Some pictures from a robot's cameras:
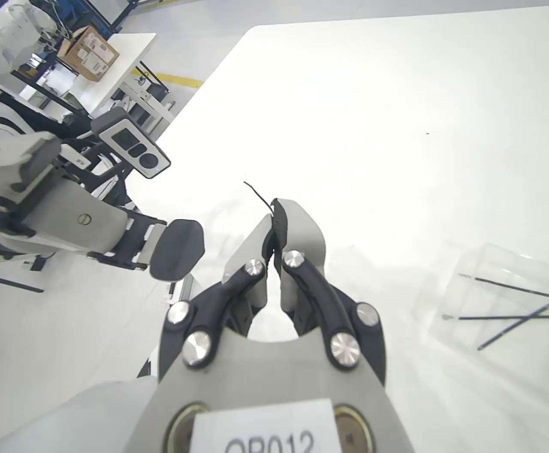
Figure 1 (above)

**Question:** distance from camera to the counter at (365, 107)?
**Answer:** Maybe 314 millimetres.

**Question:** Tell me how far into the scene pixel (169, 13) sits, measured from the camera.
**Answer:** Estimated at 2865 millimetres.

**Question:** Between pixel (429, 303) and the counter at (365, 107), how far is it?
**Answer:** Around 291 millimetres, point to point.

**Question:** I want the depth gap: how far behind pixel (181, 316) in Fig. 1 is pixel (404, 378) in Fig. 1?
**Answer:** 114 millimetres farther.

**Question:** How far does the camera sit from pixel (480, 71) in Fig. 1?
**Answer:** Maybe 259 millimetres.

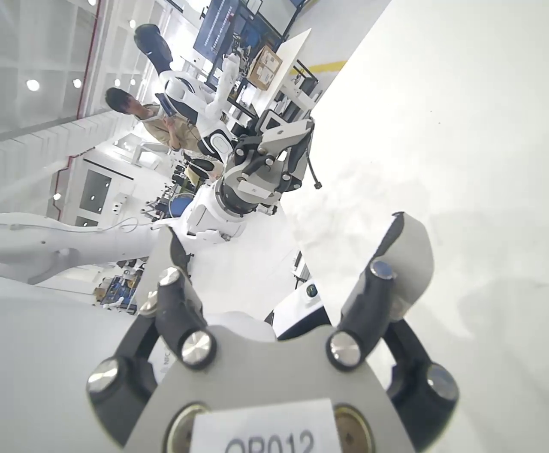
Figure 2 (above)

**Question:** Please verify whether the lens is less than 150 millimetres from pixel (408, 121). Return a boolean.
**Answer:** False

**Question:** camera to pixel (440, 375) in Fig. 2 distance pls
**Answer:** Roughly 63 millimetres from the viewpoint.

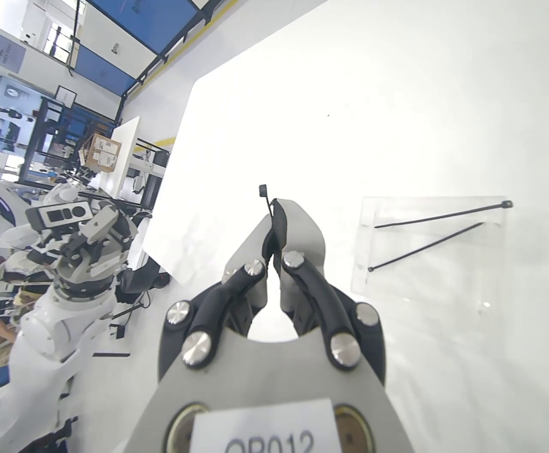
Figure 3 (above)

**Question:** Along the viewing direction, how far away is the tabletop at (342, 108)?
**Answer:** 277 millimetres, roughly.

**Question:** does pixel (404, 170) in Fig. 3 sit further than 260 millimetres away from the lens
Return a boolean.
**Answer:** False

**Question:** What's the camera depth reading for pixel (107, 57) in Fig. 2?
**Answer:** 3584 millimetres, roughly.

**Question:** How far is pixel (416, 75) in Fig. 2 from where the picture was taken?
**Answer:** 303 millimetres or so.

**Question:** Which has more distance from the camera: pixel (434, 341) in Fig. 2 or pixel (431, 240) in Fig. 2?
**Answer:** That would be pixel (431, 240) in Fig. 2.

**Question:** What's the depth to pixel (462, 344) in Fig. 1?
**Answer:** I'd say 174 millimetres.

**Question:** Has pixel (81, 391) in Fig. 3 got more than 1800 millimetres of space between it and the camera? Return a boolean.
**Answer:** True

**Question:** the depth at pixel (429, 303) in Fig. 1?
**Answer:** 194 millimetres or so.

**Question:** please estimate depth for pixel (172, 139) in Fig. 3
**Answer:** I'd say 2518 millimetres.

